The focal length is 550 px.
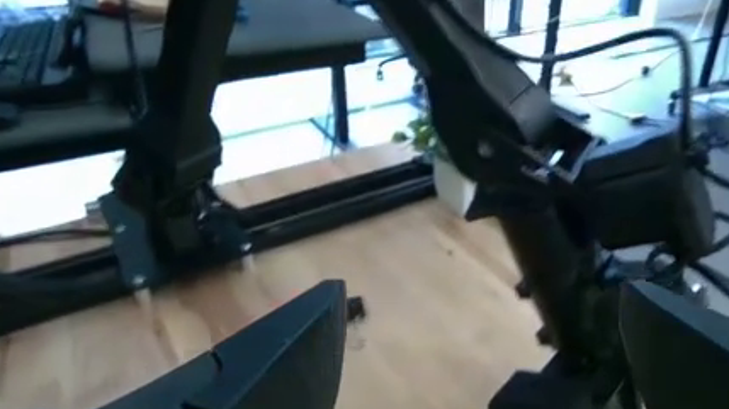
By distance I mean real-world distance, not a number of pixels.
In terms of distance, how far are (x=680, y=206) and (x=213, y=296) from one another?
44.7 centimetres

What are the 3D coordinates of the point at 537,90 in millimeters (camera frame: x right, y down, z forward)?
(123, -81, 380)

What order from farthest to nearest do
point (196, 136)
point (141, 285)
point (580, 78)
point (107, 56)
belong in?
1. point (580, 78)
2. point (107, 56)
3. point (141, 285)
4. point (196, 136)

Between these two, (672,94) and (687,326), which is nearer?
(687,326)

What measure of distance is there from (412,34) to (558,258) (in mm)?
180

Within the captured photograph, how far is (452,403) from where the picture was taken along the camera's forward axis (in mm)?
448

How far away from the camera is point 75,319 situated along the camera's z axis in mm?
567

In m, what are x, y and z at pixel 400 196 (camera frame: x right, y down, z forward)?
(0.049, -0.011, 0.723)

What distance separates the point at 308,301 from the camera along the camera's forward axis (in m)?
0.10

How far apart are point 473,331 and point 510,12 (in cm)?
429.4

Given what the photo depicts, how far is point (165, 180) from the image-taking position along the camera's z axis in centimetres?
54.5

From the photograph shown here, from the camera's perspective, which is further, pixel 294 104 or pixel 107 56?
pixel 294 104

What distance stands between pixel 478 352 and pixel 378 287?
13.5 centimetres

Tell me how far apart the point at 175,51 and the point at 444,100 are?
0.24m

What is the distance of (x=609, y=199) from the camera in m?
0.34

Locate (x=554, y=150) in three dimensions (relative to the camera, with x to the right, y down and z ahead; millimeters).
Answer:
(131, -37, 366)

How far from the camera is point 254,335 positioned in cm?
8.3

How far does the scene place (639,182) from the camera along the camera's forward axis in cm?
32.7

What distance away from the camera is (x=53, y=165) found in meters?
0.86

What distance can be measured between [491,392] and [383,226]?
0.28 m

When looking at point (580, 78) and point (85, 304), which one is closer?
point (85, 304)

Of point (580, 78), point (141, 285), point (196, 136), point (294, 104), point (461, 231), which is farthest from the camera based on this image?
point (580, 78)

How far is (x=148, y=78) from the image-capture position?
83.5cm
